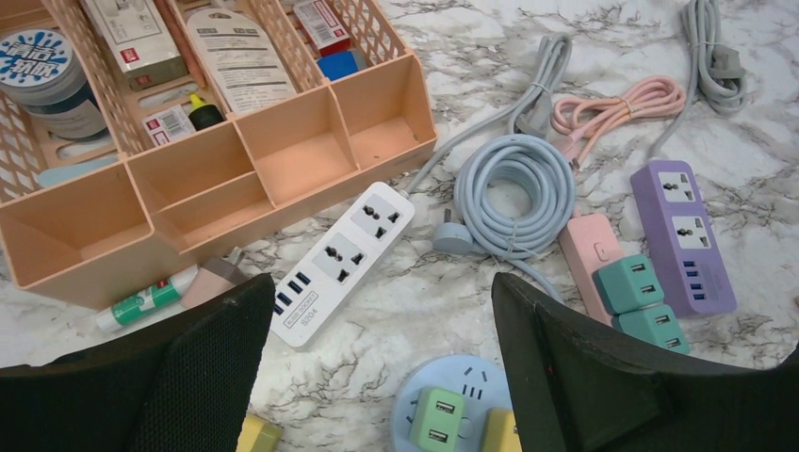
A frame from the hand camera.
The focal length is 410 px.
Which direction, as seen by the camera, would carry the purple power strip away from the round blue socket hub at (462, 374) rather than toward it: right or left? Return JSON.
Answer: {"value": "right"}
For a grab at the centre of this view, which way would the grab be too far relative to the purple power strip, right or left? Return JSON.
Answer: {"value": "left"}
